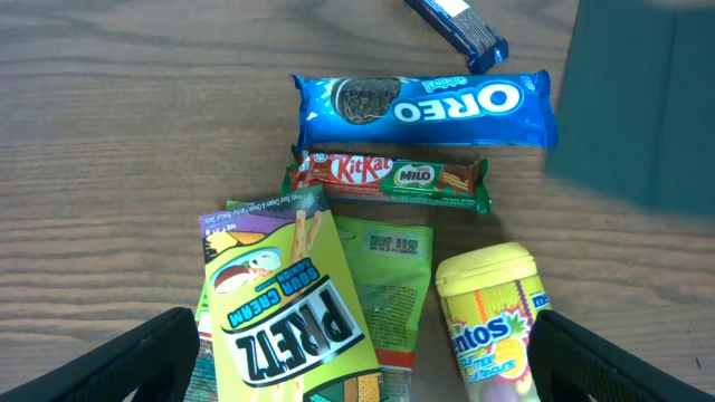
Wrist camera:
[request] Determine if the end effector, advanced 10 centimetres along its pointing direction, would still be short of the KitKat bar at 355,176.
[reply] yes
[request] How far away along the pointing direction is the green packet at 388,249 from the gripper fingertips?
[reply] 13.3 centimetres
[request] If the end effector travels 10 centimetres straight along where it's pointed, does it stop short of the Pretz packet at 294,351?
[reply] no
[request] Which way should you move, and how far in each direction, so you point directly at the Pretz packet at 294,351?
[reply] 3.3 centimetres to the left and 7.7 centimetres down
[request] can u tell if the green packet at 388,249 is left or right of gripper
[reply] right
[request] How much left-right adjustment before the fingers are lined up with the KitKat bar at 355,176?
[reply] 0.3 centimetres to the left
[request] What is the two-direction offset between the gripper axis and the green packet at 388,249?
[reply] 1.9 centimetres to the right and 6.3 centimetres down
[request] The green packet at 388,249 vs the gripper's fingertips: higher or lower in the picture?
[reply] higher
